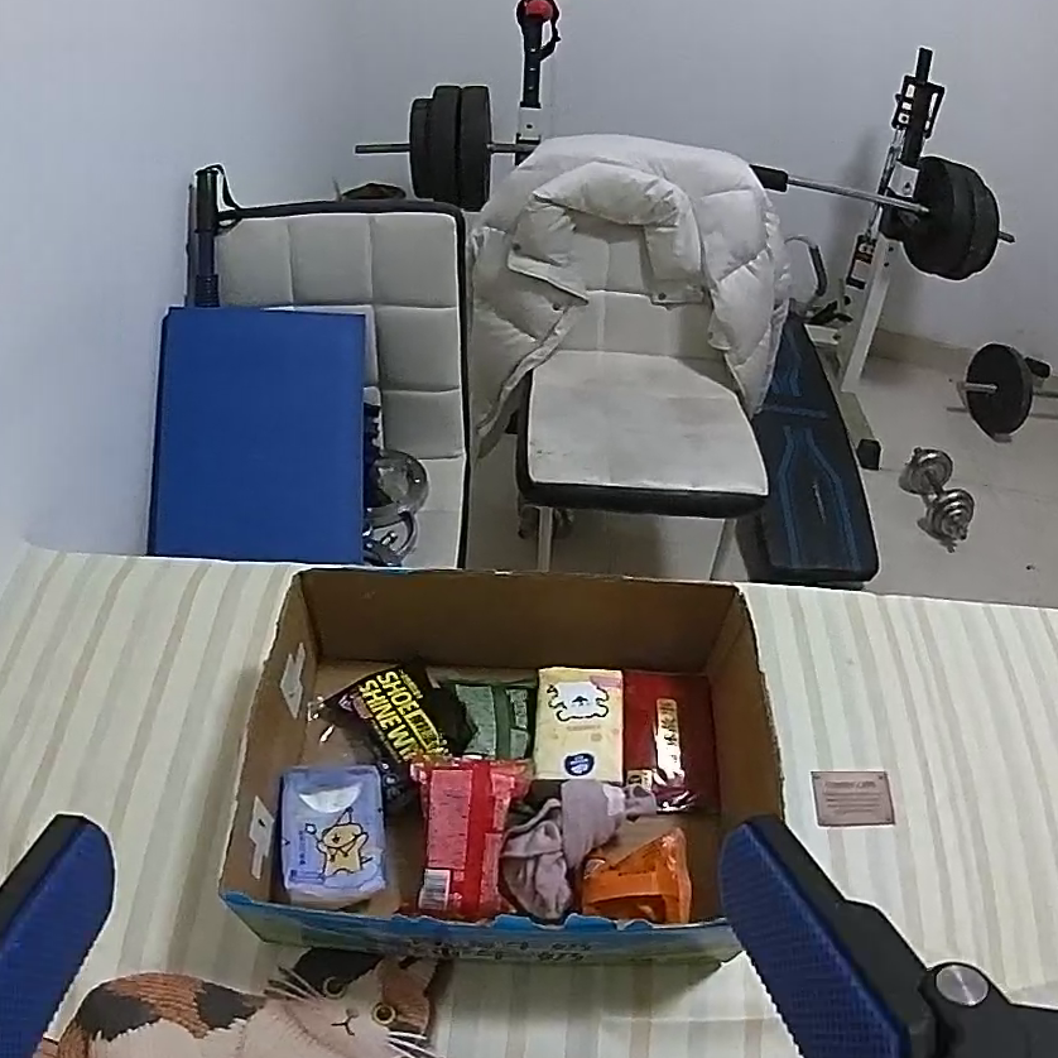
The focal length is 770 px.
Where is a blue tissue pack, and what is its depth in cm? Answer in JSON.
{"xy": [327, 836], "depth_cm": 49.8}
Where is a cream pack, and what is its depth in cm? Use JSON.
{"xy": [580, 725], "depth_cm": 52.5}
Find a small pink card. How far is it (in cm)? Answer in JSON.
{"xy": [855, 796], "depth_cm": 52.6}
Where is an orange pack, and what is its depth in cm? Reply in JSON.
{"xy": [638, 878], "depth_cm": 44.4}
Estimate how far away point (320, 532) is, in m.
1.026
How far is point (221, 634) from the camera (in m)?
0.655
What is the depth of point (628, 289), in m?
1.316
